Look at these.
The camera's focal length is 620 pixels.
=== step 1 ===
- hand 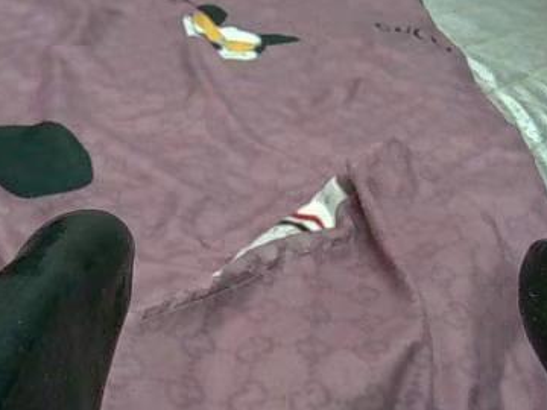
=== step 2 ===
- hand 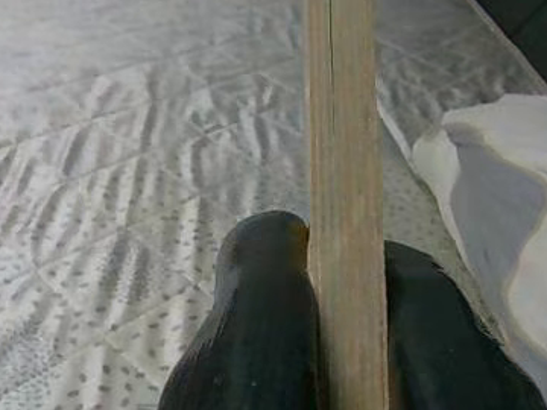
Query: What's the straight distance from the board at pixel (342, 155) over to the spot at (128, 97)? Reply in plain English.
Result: Looks like 786 millimeters.
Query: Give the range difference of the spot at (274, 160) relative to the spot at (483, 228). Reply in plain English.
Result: About 182 millimeters.
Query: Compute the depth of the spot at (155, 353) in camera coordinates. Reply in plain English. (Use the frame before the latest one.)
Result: That's 242 millimeters.
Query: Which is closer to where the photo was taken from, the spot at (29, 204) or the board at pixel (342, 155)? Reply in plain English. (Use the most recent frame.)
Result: Looks like the board at pixel (342, 155).
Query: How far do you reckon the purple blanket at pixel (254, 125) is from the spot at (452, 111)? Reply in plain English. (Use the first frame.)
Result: roughly 195 millimeters
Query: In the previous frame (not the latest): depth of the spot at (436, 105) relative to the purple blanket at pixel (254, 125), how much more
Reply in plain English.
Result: That's about 81 millimeters.
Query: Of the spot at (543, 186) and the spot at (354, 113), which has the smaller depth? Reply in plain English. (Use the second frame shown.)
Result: Going with the spot at (354, 113).
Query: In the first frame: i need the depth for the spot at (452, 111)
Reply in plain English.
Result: The camera is 570 millimeters from the spot at (452, 111).
